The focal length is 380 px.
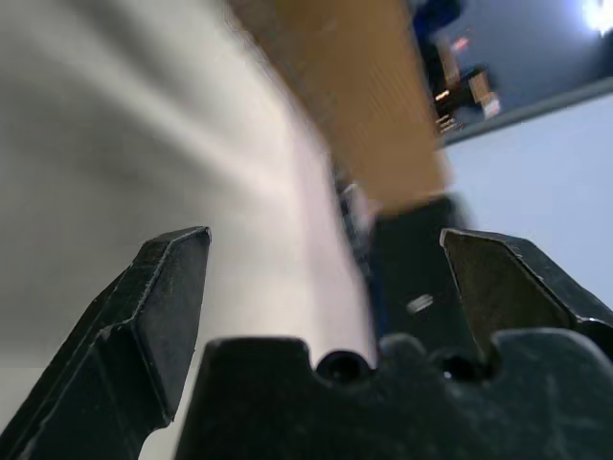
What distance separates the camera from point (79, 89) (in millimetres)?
181

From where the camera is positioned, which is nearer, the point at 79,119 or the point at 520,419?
the point at 520,419

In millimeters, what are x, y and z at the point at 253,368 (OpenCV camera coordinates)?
(-7, 19, 53)

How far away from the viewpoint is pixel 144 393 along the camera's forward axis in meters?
0.07

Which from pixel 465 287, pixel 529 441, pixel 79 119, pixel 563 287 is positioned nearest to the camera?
pixel 529 441

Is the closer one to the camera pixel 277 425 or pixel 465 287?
pixel 277 425

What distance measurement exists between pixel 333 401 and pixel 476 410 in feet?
0.06

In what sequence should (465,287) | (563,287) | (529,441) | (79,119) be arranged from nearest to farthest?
(529,441)
(563,287)
(465,287)
(79,119)

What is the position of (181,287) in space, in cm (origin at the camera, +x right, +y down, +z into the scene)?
(-2.6, 1.2, 8.1)

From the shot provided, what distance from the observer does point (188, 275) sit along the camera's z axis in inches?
3.39

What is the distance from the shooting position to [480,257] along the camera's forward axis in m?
0.09

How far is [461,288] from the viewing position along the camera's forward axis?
0.322ft

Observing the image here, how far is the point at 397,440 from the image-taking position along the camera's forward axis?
0.04 meters

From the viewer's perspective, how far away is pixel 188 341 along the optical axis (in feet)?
0.27

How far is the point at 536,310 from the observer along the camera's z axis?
67 mm

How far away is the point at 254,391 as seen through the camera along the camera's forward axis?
0.05 m

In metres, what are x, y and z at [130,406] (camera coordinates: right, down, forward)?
(-0.029, 0.030, 0.063)

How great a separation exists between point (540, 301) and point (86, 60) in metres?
0.22

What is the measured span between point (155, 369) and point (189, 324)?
0.02m

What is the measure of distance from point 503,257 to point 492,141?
0.81 meters

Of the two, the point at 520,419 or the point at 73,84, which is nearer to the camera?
the point at 520,419
